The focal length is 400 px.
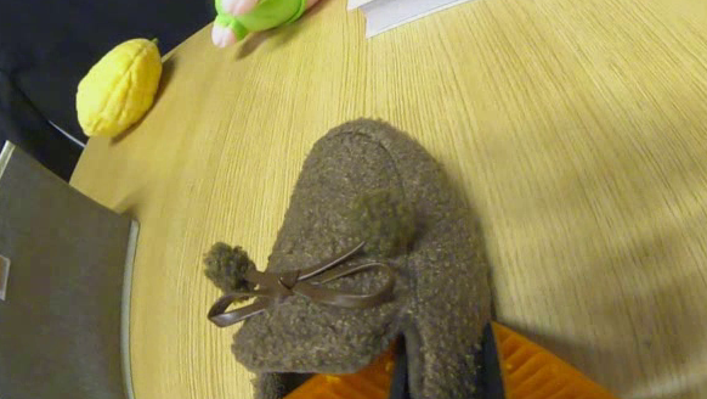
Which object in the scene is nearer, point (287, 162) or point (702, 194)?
point (702, 194)

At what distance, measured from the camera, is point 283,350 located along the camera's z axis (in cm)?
12.3

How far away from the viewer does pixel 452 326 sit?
0.123 meters

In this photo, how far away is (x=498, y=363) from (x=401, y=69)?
23.8 cm

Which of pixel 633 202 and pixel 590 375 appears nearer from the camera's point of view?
pixel 590 375

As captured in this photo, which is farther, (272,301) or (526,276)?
(526,276)

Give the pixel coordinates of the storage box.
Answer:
[50, 296]

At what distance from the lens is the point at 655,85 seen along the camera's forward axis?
0.521 ft

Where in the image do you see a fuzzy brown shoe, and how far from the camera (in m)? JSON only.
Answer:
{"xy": [372, 247], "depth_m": 0.141}

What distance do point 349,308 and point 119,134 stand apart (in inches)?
26.33

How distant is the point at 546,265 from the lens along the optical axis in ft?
0.510

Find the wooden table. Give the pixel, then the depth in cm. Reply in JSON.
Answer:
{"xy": [694, 138], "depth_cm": 13.6}

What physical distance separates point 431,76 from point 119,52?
541 mm

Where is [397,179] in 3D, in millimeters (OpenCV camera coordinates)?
(18, -10, 165)

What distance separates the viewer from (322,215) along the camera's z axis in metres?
0.162

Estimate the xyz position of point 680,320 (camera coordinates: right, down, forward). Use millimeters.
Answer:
(123, 60, 111)

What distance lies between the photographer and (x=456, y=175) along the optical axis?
8.05 inches

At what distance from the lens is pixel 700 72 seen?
0.475 feet

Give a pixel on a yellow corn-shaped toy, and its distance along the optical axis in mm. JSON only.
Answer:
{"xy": [119, 85], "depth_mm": 508}

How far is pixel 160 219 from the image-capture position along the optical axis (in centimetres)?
36.7

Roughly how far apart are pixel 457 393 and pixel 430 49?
0.258 m
